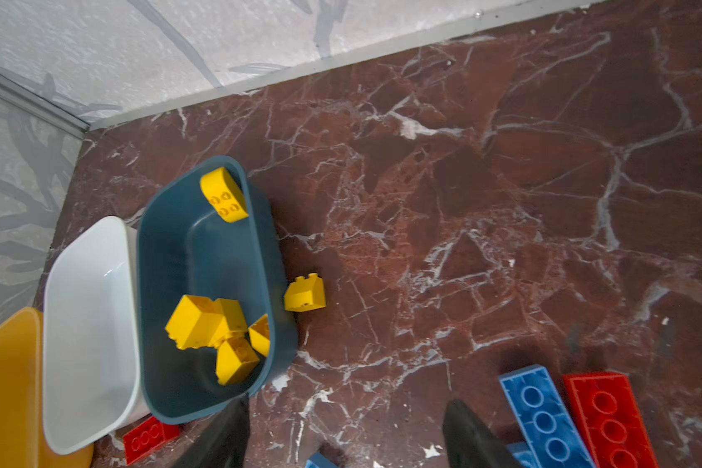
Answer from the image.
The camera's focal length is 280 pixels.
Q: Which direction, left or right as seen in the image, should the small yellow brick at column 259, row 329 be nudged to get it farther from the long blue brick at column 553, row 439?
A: left
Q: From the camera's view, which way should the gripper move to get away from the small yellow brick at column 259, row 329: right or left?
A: right
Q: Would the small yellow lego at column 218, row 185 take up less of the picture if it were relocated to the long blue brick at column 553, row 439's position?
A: no
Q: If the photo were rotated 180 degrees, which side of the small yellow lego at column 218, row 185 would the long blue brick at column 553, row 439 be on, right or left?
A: left
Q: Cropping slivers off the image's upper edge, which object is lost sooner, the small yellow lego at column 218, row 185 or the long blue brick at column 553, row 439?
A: the small yellow lego
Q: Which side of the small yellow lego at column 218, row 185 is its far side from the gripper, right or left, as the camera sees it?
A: left
